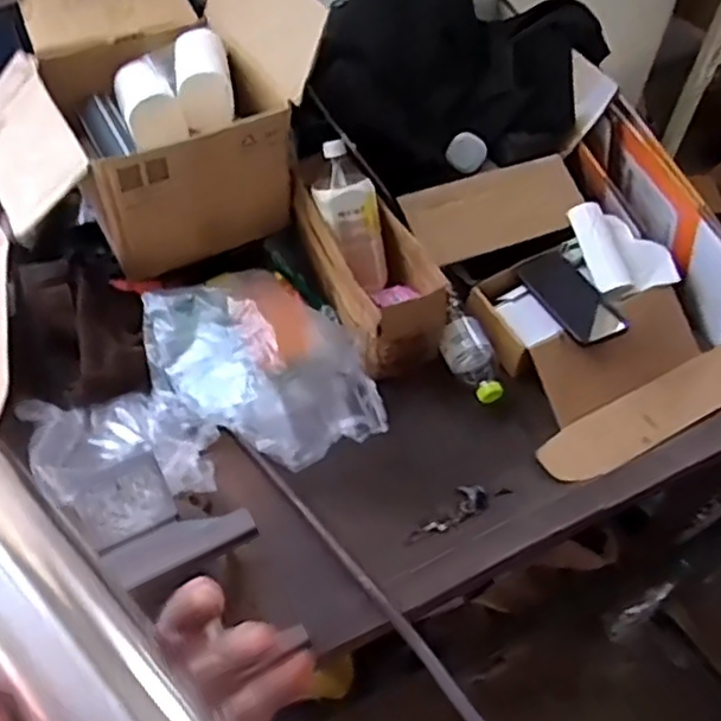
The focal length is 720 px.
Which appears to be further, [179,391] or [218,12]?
[218,12]

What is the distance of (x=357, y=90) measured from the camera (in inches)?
42.05

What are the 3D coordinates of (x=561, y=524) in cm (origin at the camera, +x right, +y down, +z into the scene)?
(23.5, 19.2, 86.1)

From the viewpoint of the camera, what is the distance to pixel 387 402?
3.097ft

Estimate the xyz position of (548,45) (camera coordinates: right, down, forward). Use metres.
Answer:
(0.304, -0.511, 1.177)

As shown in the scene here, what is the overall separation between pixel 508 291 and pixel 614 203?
0.758ft

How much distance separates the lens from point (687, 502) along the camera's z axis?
1.449m

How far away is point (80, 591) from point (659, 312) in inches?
36.03

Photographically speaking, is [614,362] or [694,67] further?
[694,67]

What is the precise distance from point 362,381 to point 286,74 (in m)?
0.419

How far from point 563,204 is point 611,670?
0.918 meters

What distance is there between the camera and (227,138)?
0.911m

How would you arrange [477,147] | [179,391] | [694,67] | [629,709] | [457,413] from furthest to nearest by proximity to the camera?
[694,67], [629,709], [477,147], [457,413], [179,391]

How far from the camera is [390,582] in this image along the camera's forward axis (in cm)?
84.2

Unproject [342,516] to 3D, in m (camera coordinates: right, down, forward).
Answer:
(-0.023, 0.190, 0.887)

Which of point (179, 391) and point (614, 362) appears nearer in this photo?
point (179, 391)

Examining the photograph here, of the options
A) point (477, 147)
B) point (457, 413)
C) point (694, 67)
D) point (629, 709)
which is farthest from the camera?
point (694, 67)

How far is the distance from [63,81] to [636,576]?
1381mm

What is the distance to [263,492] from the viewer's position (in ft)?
2.867

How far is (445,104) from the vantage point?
3.684ft

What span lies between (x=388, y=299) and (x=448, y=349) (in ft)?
0.356

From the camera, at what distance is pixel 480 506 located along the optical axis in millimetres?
913

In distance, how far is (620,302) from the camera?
1029 millimetres
